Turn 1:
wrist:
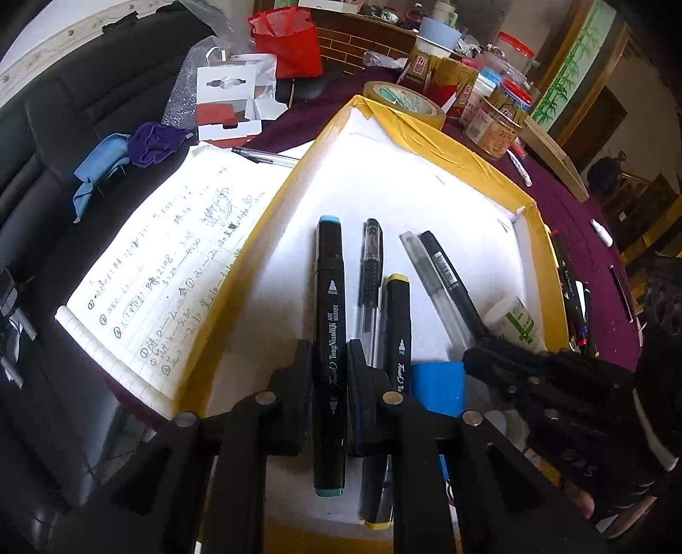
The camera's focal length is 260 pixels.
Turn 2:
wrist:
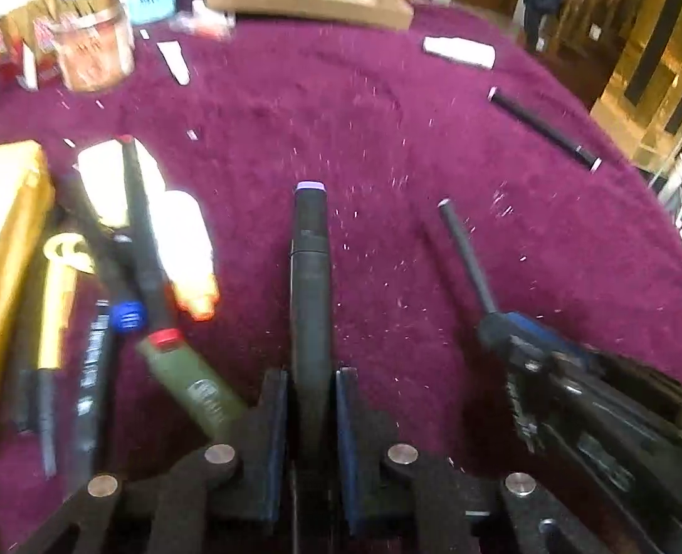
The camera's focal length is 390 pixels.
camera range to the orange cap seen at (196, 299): 17 centimeters
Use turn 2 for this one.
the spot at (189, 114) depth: 29 centimeters
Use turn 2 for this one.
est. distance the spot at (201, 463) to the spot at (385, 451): 4 centimeters
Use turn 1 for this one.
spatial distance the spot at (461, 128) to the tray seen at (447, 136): 22 centimeters
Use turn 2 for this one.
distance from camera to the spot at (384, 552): 13 centimeters
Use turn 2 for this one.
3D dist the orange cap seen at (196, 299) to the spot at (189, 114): 20 centimeters
